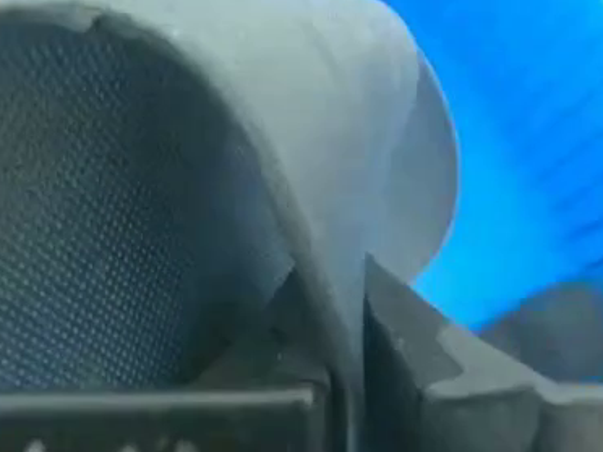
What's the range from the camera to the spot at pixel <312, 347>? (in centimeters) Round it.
Roughly 7 cm
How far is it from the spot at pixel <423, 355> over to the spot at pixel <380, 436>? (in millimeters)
Roughly 18 mm
